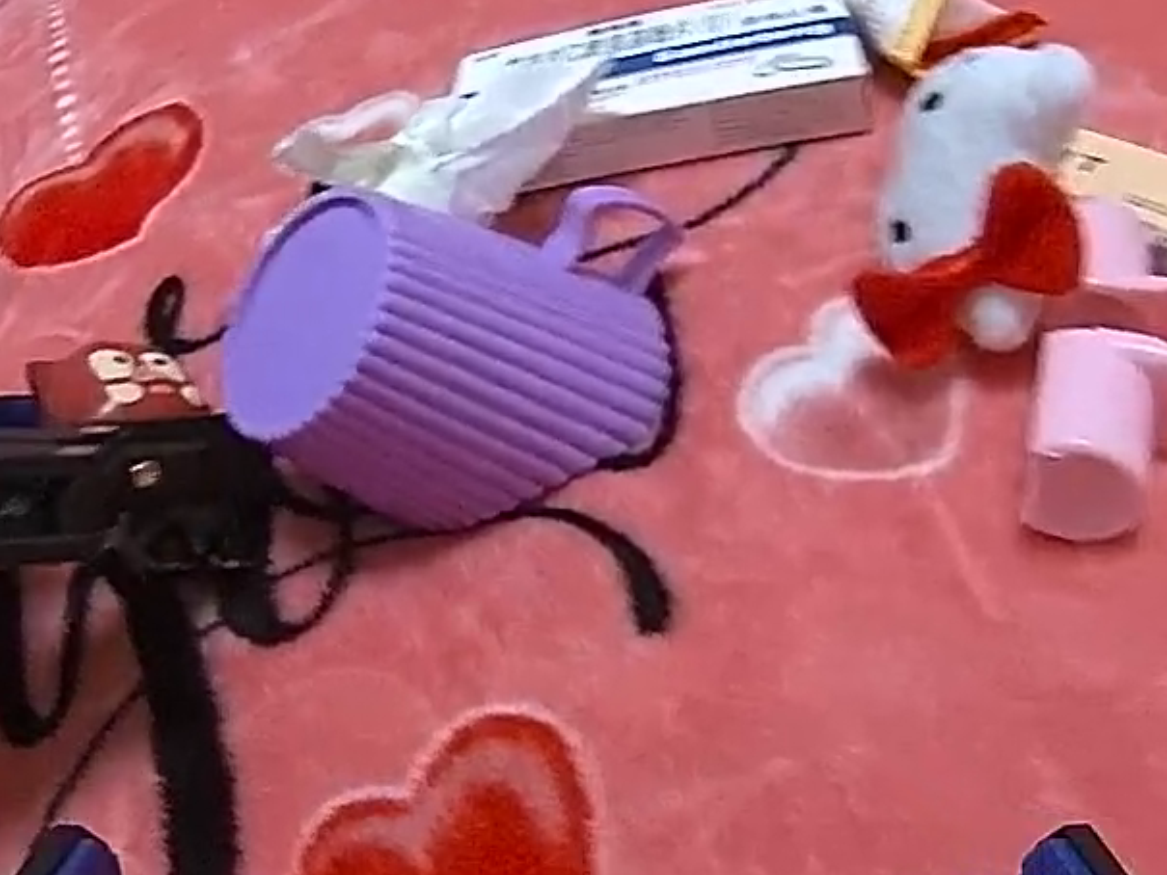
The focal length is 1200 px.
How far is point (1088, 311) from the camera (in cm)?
19.6
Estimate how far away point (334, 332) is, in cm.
21.7
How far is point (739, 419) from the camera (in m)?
0.233
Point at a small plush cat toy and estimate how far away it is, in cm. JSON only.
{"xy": [982, 243], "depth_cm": 20.3}
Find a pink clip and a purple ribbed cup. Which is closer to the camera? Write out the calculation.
Pink clip: pixel (1154, 367), depth ≈ 18.2 cm
Purple ribbed cup: pixel (436, 367), depth ≈ 21.6 cm
Compare the depths: 18.2 < 21.6
Answer: pink clip
